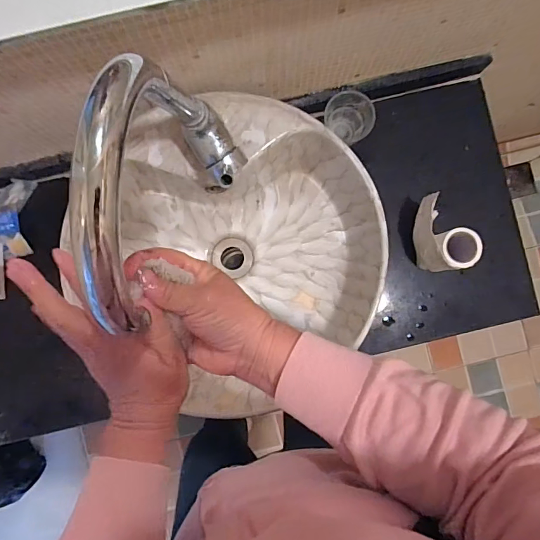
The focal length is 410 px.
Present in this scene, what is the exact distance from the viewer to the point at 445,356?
4.017 ft

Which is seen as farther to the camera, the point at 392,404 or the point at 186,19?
the point at 186,19

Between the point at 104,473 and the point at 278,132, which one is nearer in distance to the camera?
the point at 104,473

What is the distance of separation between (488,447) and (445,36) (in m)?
0.524

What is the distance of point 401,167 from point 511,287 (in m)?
0.252

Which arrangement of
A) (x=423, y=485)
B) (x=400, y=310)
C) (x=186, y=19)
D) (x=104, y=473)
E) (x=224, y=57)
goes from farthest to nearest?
(x=400, y=310) > (x=224, y=57) > (x=186, y=19) > (x=104, y=473) > (x=423, y=485)

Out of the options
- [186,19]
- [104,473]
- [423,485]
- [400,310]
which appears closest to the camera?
[423,485]

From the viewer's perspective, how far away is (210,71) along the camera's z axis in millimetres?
488

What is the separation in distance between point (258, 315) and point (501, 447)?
0.186 m

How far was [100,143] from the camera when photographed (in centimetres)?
19.6

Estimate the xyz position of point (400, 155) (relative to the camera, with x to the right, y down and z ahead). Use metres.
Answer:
(0.215, -0.188, 0.678)

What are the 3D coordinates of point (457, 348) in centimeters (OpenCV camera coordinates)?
(55.4, 23.1, 122.0)

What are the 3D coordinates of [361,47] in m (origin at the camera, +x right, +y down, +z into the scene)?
(0.115, -0.280, 0.520)

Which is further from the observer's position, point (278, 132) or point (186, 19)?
point (278, 132)

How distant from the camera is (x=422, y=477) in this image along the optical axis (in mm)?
269

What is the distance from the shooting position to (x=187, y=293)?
0.308m

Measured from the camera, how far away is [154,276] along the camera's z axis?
313 mm

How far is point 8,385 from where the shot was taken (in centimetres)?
64.4

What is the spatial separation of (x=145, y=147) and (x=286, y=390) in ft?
1.163

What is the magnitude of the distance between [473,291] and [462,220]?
11.2 centimetres

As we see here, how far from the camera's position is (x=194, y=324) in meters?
0.314

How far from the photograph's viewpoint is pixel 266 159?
1.744ft

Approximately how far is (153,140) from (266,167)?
0.482 feet
